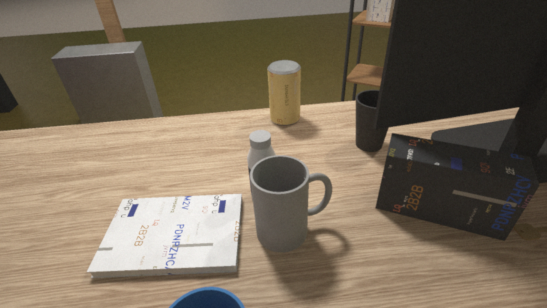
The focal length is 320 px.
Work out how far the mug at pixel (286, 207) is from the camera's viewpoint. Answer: 37.9 cm
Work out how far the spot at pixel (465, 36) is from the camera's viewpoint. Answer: 41.9 cm
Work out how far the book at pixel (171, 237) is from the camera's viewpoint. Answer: 44.1 cm
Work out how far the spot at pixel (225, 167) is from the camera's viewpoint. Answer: 58.1 cm
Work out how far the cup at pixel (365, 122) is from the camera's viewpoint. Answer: 56.0 cm
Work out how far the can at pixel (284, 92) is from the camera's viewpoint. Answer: 63.3 cm
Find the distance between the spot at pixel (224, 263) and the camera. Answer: 40.4 cm
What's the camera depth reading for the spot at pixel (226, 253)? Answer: 41.7 cm
